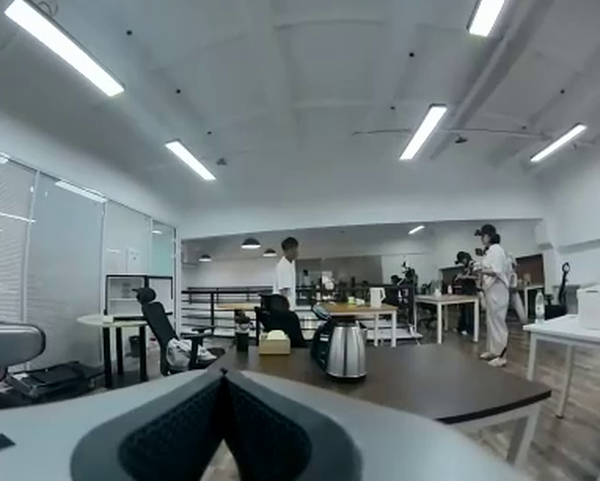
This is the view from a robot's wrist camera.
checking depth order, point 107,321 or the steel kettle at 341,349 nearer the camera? the steel kettle at 341,349
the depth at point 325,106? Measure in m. 3.571 m
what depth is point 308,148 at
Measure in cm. 462.7 cm
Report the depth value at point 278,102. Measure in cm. 339.0 cm
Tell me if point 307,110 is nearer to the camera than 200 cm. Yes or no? no
